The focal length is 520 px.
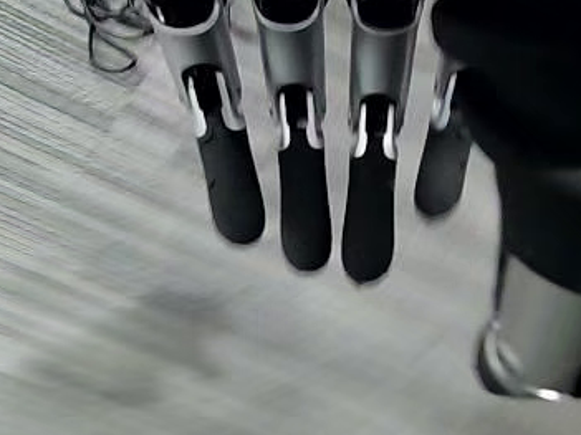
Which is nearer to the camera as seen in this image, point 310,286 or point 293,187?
point 293,187

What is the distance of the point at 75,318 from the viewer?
23.67 inches

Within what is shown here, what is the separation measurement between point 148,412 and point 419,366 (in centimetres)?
31.1

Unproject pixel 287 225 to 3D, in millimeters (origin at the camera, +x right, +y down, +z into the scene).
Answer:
(-1, 2, 147)

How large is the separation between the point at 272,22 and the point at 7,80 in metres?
0.593

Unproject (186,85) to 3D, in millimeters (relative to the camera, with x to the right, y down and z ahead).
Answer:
(-26, -33, 133)

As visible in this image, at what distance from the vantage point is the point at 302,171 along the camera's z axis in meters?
0.144

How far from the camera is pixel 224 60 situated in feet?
0.405

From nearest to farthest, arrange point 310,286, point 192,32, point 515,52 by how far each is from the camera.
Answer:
point 515,52
point 192,32
point 310,286

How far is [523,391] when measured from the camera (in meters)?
0.126

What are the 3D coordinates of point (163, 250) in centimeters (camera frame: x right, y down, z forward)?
(-14.1, 3.7, 60.2)

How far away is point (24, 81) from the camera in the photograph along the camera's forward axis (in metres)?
0.618

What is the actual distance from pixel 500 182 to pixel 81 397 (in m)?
0.619

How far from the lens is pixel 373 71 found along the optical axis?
13.3 centimetres

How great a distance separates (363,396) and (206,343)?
0.631ft

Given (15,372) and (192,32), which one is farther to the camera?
(15,372)

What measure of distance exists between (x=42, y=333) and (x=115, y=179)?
7.20 inches

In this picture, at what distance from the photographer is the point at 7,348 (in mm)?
600

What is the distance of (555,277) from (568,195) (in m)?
0.019

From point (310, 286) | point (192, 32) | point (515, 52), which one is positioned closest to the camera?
point (515, 52)

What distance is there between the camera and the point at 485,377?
133 millimetres

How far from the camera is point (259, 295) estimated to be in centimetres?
59.9

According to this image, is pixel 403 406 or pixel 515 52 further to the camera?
pixel 403 406
